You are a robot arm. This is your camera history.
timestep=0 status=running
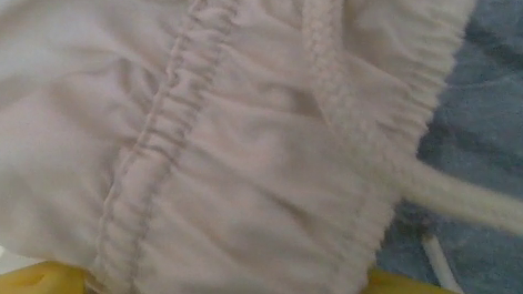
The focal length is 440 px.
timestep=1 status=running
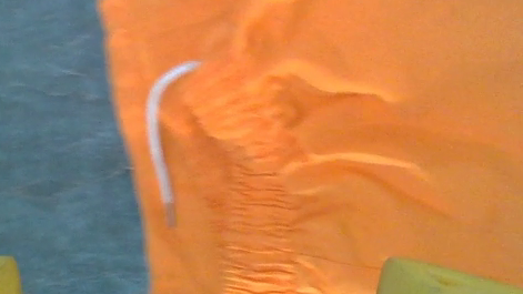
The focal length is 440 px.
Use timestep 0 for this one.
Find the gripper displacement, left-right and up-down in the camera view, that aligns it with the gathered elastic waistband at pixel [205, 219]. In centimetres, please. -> right: 0.1, up: 2.3
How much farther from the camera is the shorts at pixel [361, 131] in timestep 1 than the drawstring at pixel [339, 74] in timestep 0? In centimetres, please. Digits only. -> 17.3
